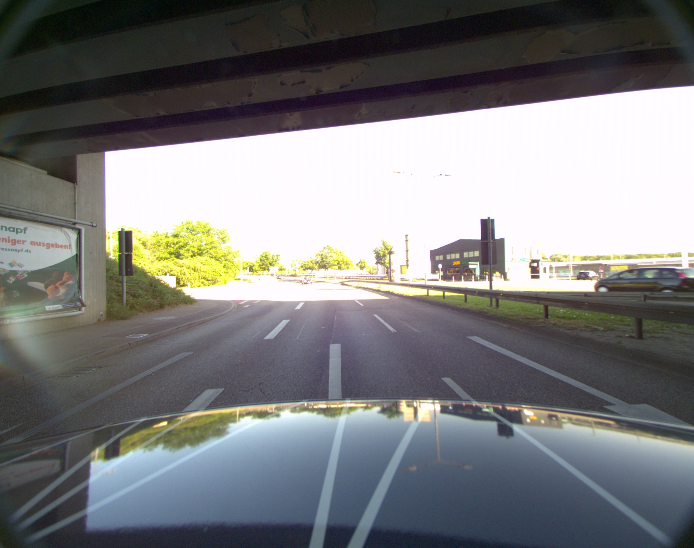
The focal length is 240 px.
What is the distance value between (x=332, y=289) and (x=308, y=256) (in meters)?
45.8

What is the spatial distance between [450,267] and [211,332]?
2024 inches

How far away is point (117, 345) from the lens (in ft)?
20.2

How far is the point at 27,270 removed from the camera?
636cm

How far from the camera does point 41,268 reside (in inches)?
261

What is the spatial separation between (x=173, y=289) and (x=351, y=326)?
1352 cm

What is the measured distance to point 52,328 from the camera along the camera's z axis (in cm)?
692

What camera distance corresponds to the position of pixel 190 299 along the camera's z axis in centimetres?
1431

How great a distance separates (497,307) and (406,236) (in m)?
15.0

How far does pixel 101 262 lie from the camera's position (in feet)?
27.3

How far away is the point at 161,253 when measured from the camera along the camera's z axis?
5124 centimetres

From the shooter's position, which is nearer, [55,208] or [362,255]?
[55,208]

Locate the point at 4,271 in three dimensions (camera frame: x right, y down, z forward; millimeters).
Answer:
(-8361, -113, 5922)

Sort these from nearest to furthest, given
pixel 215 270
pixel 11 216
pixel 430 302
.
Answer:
pixel 11 216 < pixel 430 302 < pixel 215 270

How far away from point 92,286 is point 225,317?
4.65m

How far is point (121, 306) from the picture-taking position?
31.3 ft

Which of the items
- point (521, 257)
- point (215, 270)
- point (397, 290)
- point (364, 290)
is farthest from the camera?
point (215, 270)

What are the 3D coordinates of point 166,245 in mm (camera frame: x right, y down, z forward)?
(-41406, -7171, 55402)

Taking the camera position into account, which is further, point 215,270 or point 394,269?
point 215,270

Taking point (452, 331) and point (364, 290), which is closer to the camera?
point (452, 331)

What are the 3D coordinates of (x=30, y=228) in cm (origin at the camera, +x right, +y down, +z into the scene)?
(-831, -126, 636)

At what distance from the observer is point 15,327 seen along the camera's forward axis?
6.07m

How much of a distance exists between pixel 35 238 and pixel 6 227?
22.5 inches
